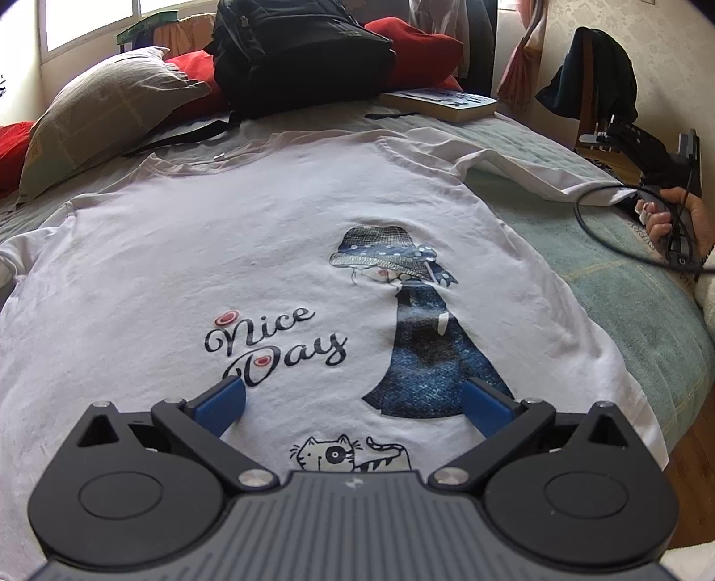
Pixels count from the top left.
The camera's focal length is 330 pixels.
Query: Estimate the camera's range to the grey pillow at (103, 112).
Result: The grey pillow at (103, 112) sits about 0.414 m away.
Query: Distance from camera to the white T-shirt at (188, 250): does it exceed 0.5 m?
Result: nope
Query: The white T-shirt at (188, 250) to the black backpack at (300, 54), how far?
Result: 0.436 m
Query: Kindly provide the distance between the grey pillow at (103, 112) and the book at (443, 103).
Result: It comes to 0.668 m.
